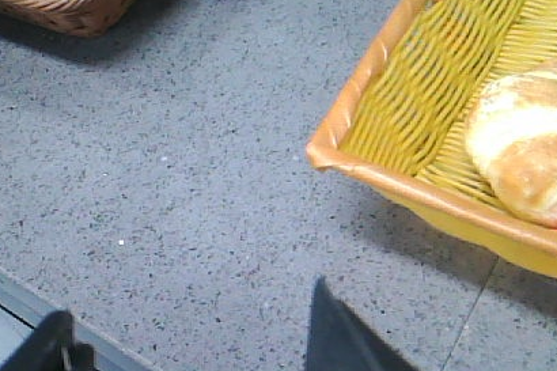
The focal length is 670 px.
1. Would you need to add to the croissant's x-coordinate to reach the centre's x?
no
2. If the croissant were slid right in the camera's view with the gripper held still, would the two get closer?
no
